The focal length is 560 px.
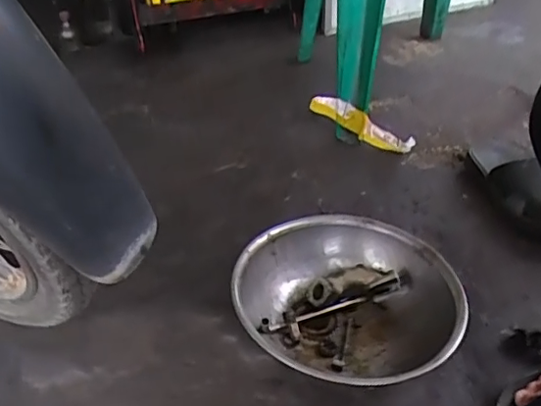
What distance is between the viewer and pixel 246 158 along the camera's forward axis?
3.461 feet

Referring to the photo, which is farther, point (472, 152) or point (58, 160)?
point (472, 152)

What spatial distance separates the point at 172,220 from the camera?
90.0cm

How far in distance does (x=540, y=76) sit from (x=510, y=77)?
0.204ft

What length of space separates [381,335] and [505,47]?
3.289 ft

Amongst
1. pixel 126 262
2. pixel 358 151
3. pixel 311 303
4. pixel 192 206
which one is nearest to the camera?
pixel 126 262

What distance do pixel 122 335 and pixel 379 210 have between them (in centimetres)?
43.6

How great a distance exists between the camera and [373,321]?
28.04 inches

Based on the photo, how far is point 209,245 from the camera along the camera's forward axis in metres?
0.870

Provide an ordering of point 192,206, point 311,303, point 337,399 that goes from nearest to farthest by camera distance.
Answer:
point 337,399
point 311,303
point 192,206

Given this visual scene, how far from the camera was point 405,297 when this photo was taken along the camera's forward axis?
2.367ft

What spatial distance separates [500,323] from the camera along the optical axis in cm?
69.2

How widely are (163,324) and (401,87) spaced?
767 millimetres

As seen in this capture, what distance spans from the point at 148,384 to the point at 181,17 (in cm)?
105.7

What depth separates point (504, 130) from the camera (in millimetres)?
1100

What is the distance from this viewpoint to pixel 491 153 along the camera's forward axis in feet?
3.159

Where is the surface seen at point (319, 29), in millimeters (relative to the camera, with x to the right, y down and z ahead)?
(117, -417, 1346)

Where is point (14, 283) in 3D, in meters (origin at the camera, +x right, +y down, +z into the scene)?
(-0.291, 0.092, 0.634)

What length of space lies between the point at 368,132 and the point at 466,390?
1.695 ft

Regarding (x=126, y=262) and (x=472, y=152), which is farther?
(x=472, y=152)

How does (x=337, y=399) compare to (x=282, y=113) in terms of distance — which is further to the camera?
(x=282, y=113)

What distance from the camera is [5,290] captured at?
2.119 feet

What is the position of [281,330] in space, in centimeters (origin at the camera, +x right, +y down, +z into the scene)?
(1.4, 15.5, 67.8)
